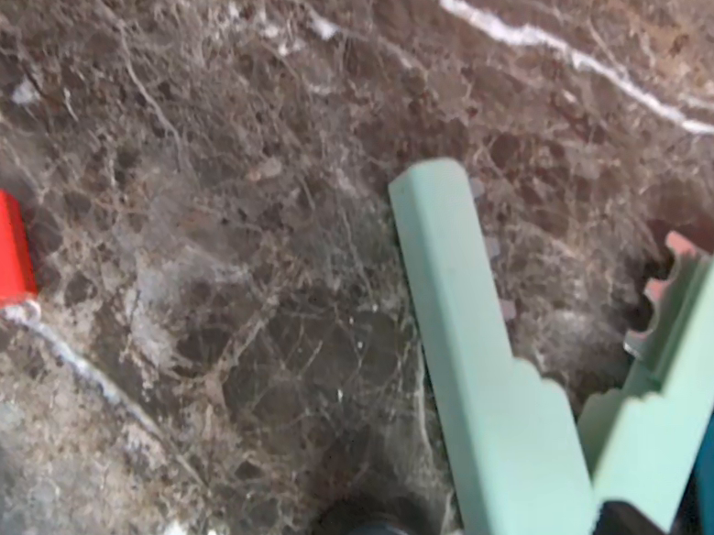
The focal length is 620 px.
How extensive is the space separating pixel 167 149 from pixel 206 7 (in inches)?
2.03

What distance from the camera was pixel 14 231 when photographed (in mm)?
172

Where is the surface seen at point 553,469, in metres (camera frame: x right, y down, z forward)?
(0.052, 0.050, 0.184)

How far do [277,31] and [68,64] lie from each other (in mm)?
73

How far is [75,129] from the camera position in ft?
0.626

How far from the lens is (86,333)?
0.607 ft

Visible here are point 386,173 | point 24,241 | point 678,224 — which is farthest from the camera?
point 678,224

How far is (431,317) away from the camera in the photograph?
19.1 centimetres

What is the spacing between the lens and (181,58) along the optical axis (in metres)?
0.202

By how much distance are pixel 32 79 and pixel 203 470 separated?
0.427 ft

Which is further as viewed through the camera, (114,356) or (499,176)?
(499,176)

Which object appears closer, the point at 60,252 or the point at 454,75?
the point at 60,252

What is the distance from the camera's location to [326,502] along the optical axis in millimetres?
195

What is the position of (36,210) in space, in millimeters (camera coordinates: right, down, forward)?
(-102, -17, 185)

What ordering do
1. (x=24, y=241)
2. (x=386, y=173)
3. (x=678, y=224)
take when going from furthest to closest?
(x=678, y=224)
(x=386, y=173)
(x=24, y=241)

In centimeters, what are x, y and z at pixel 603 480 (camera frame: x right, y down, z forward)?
(6.8, 5.4, 19.1)

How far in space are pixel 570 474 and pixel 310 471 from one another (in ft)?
0.240

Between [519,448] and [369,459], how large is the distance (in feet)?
0.147

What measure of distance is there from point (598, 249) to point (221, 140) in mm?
135

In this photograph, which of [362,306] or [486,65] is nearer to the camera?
[362,306]

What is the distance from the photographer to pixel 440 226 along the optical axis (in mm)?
187

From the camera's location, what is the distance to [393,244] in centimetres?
21.1

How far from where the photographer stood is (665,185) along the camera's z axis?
0.776 ft
